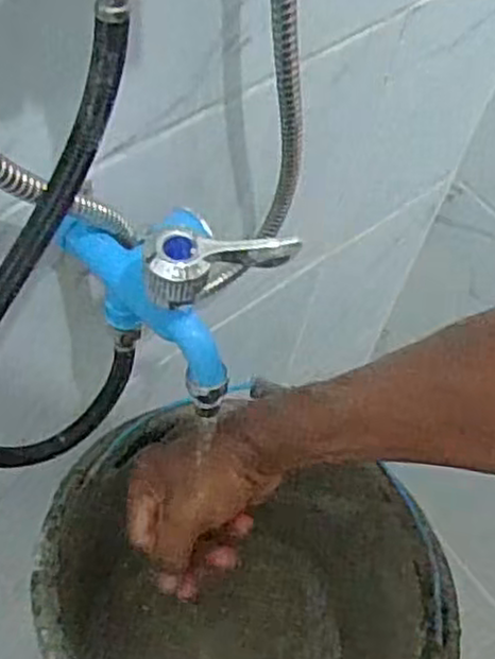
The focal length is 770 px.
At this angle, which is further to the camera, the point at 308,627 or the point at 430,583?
the point at 308,627

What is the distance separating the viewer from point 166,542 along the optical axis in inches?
18.37

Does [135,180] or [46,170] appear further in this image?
[135,180]

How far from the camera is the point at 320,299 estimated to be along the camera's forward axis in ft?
2.71

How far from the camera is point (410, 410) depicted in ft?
1.37

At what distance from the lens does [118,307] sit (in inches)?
16.01

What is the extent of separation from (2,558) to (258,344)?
13.81 inches

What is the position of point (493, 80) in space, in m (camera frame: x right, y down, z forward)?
(0.201, -0.204, 0.682)

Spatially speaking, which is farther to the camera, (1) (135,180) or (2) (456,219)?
(2) (456,219)

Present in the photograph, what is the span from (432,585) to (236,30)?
359 millimetres

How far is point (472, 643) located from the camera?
3.548 feet

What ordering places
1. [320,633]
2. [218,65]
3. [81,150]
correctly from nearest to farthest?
[81,150]
[218,65]
[320,633]

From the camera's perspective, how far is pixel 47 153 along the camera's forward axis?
0.38m

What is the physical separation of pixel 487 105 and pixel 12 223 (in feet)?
1.54

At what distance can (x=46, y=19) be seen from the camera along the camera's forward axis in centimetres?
33.0

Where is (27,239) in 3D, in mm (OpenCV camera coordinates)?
(-95, -39, 330)

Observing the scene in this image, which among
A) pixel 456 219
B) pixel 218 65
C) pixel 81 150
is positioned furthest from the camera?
pixel 456 219

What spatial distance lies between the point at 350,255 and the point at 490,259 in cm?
13.1

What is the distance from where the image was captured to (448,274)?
2.727ft

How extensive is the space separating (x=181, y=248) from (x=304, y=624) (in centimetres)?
37.7

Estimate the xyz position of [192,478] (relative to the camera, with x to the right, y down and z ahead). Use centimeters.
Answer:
(-3.4, 9.1, 46.5)

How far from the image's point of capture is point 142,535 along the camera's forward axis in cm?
49.1

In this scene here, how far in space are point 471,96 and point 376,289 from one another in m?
0.22
